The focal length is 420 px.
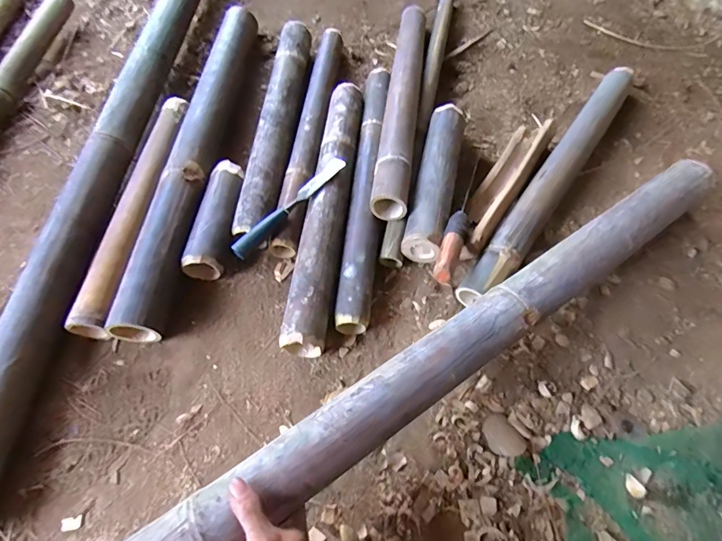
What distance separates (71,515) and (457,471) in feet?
1.582

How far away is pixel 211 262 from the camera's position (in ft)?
2.112

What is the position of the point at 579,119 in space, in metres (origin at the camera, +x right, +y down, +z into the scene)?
(0.402, -0.277, 0.755)

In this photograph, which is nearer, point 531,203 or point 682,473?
point 682,473

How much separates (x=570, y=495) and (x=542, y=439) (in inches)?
2.68

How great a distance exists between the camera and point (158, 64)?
0.831 m

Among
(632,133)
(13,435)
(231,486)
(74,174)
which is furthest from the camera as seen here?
(632,133)

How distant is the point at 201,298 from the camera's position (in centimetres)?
66.1

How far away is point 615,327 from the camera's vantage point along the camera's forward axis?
1.989 feet

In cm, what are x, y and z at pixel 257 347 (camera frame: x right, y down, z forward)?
(-15.0, 11.3, 62.0)

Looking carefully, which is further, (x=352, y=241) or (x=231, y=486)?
(x=352, y=241)

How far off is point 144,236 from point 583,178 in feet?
2.450

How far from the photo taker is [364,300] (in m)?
0.610

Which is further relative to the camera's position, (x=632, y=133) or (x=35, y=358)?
(x=632, y=133)

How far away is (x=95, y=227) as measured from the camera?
0.677 metres

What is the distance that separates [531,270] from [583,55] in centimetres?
63.9

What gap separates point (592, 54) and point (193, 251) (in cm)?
91.5

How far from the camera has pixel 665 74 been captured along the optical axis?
2.792 feet

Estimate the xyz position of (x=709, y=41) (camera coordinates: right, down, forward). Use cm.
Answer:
(75.1, -49.3, 87.2)

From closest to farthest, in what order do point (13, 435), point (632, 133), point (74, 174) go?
point (13, 435), point (74, 174), point (632, 133)

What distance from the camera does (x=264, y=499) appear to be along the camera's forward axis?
40.6 cm

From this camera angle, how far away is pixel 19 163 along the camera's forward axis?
0.806 m

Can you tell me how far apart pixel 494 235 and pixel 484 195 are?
10.7 cm
